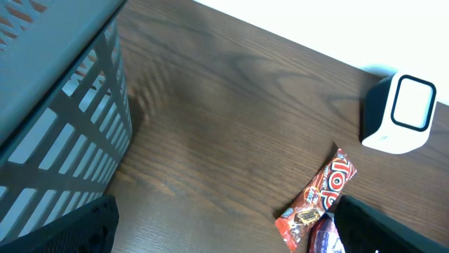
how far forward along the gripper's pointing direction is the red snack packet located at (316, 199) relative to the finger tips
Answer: 0.19 m ahead.
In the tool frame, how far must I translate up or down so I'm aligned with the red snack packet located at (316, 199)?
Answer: Shift 0.18 m down.
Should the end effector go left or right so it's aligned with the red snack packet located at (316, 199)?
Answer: Right for the red snack packet located at (316, 199).
